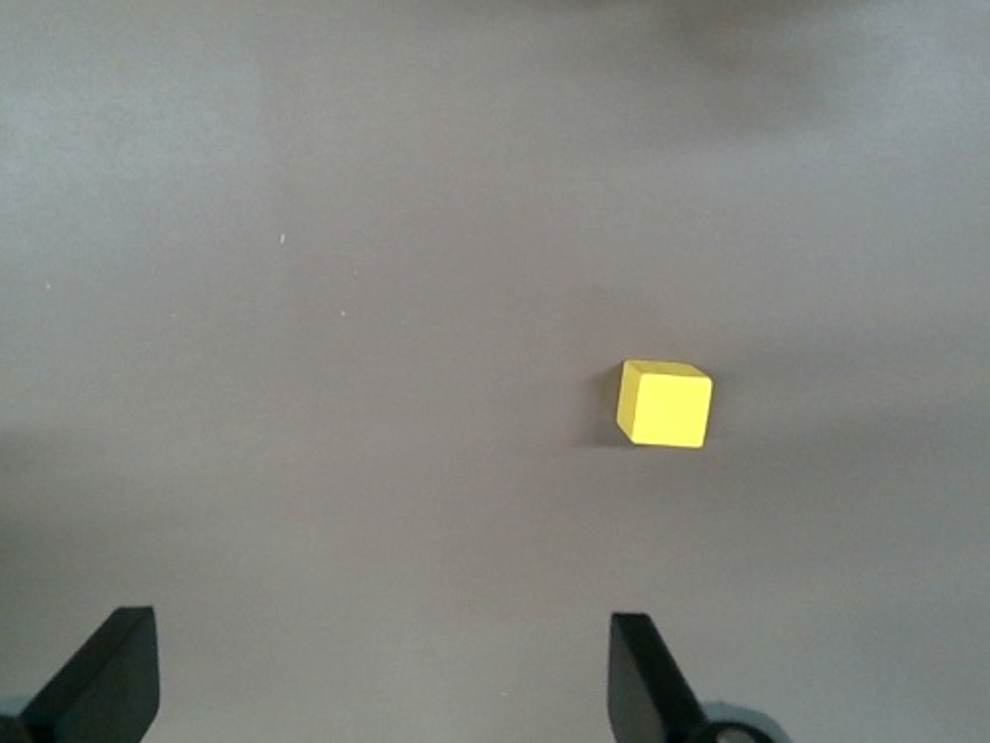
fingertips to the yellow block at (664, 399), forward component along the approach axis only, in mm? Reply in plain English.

Measured along the approach axis, the fingertips are short of the yellow block at (664, 399) by 351 mm.

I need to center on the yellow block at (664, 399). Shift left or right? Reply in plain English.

In this image, the yellow block at (664, 399) sits on the gripper's right.

